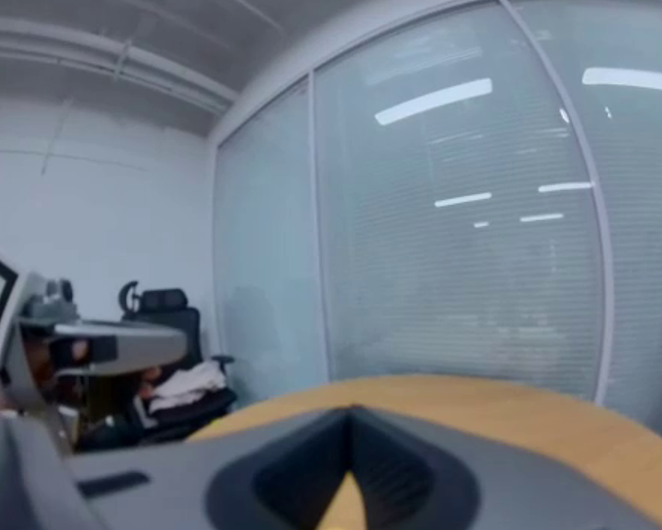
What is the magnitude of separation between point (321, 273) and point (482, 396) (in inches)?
31.48

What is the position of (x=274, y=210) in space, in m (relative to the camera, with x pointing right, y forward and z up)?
(-0.322, 1.291, 0.317)

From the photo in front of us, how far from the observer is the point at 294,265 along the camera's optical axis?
1.173m

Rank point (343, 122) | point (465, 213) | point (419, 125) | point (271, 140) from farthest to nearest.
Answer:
point (271, 140)
point (343, 122)
point (419, 125)
point (465, 213)

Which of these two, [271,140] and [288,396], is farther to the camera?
[271,140]

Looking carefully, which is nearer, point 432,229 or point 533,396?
point 533,396

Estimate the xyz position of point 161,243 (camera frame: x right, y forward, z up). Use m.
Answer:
(-1.300, 1.558, 0.202)

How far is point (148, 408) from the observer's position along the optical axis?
1.020 metres

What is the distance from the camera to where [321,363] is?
103.3 cm

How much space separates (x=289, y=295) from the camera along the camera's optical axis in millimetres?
1186

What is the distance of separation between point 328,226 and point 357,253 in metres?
0.202

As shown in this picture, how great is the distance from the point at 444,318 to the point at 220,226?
1.666 meters

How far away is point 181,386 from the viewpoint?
1.201 m

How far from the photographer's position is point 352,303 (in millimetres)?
943

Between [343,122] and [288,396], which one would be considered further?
[343,122]

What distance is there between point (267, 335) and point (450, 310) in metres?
1.040

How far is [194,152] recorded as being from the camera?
1840 millimetres

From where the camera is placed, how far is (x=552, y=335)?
0.484 metres

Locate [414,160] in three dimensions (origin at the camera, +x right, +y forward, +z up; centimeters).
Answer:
(31.0, 81.1, 40.6)

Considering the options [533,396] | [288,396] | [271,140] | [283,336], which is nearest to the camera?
[533,396]

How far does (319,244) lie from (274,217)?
38.8cm

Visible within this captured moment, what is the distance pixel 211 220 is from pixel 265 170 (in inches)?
29.72

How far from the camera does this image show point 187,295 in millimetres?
1648
